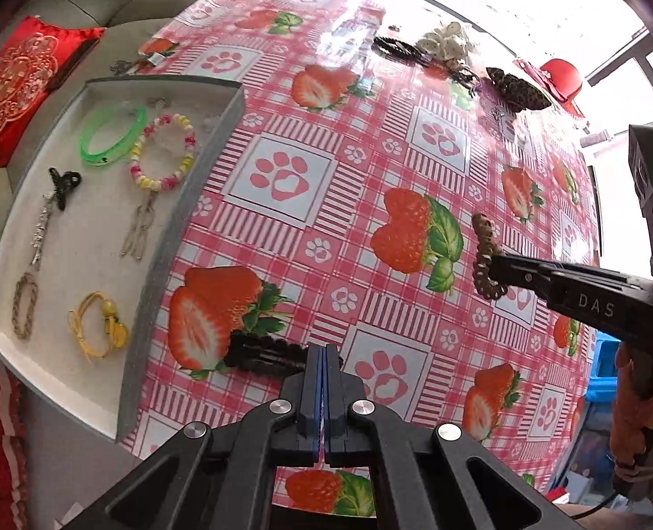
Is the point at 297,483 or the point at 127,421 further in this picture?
the point at 297,483

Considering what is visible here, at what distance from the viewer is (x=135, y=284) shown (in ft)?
0.537

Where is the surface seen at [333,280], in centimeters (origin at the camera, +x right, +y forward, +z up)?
(0.5, 19.7, -1.1)

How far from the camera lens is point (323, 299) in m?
0.193

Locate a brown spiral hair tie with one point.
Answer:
[485,254]

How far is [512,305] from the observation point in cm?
22.6

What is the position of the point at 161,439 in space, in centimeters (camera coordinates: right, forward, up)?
(-12.8, 14.9, -13.2)

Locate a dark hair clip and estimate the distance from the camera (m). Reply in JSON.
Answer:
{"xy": [263, 355], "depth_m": 0.178}

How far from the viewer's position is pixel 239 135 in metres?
0.206

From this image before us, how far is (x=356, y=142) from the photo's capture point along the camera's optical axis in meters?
0.224

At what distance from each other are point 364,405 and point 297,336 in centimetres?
11.8

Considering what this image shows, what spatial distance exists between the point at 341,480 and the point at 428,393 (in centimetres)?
10.1

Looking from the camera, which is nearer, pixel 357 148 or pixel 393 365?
pixel 393 365

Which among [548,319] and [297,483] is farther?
[548,319]

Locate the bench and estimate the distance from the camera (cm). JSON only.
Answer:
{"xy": [365, 179], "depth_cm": 21.8}

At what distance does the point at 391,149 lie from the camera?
0.230 m

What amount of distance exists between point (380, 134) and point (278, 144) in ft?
0.309

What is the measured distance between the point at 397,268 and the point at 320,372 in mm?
135

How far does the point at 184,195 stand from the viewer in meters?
0.170

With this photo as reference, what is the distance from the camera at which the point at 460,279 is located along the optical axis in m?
0.218
